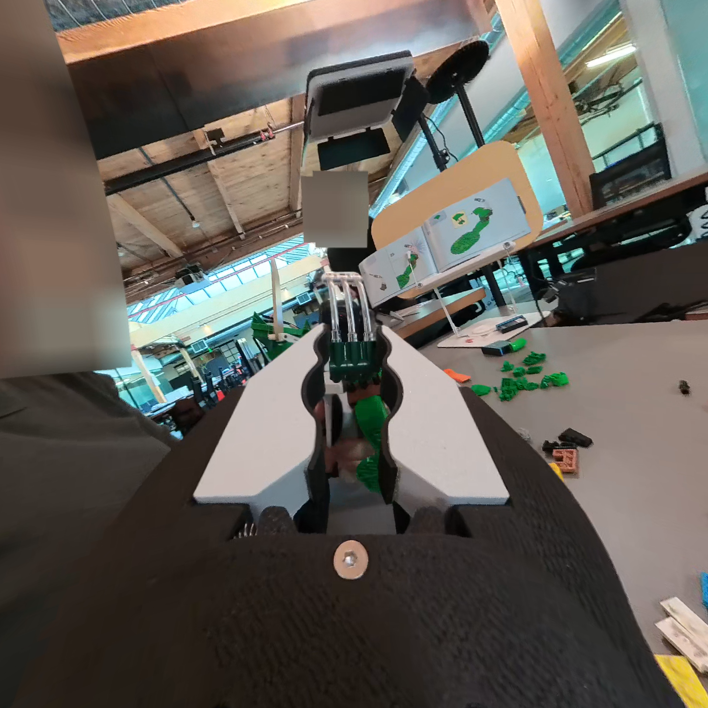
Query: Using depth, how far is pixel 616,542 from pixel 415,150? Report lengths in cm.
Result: Somewhere around 552.8 cm.
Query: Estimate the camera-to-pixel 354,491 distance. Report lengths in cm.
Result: 33.4 cm from the camera.
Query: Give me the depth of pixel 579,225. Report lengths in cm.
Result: Depth: 162.9 cm.
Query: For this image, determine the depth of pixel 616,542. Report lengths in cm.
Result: 17.0 cm from the camera.
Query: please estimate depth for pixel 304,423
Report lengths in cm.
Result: About 8.1 cm.
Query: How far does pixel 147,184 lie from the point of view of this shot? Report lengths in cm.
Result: Estimated at 380.3 cm.
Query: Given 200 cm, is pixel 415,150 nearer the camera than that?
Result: nope
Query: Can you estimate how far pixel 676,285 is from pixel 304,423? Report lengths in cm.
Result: ~61.1 cm
